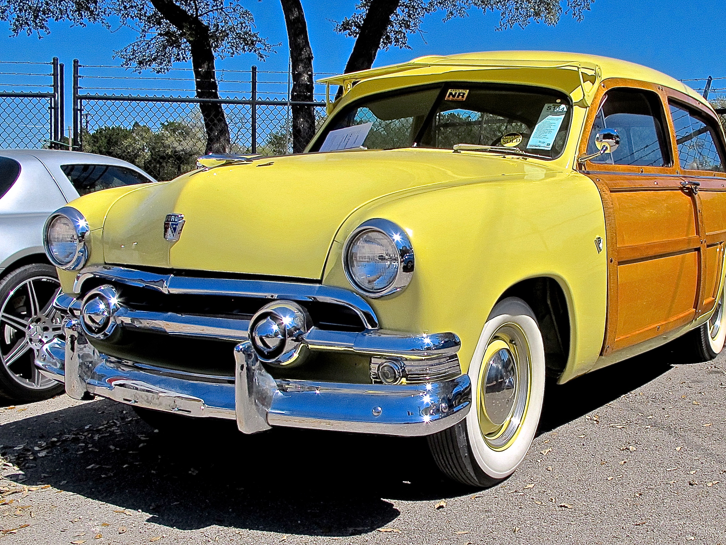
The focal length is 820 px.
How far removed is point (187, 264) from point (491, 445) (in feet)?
4.29

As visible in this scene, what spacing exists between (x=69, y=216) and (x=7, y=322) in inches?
48.1

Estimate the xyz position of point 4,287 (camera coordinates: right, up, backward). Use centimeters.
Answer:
(-182, -8, -424)

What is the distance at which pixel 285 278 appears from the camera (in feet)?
8.92

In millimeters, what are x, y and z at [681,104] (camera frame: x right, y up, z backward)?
(1873, 990, -4780)

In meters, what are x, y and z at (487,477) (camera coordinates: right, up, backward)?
(0.46, -0.75, -3.01)

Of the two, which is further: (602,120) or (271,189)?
(602,120)

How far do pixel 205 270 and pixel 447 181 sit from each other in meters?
0.94

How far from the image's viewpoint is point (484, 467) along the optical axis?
2971 mm

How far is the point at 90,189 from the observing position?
5153 millimetres

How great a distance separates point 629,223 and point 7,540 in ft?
8.98

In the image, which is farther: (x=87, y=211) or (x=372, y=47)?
(x=372, y=47)

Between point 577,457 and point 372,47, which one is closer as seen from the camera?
point 577,457

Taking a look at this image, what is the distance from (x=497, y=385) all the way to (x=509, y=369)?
102 mm

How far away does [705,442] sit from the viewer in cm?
367

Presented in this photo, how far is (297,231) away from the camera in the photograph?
275cm

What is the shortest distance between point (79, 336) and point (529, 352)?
5.65ft

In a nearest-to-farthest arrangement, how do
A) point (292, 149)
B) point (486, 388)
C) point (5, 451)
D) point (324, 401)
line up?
point (324, 401) < point (486, 388) < point (5, 451) < point (292, 149)

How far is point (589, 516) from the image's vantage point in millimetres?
2847

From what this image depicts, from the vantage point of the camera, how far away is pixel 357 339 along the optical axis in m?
2.53

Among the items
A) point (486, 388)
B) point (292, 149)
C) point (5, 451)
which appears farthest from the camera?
point (292, 149)

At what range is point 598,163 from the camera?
376 cm

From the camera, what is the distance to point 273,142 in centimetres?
910
